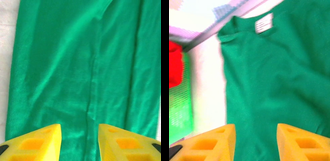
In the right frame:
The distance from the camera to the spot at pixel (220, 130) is 8.0 centimeters.
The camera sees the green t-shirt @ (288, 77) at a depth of 17.9 centimeters.
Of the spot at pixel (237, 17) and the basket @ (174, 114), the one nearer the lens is the spot at pixel (237, 17).
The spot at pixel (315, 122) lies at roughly 15.5 centimeters from the camera.
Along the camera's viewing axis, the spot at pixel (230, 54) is 25.7 centimeters out.
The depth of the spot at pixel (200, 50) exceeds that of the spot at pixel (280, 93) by 21.9 centimeters.
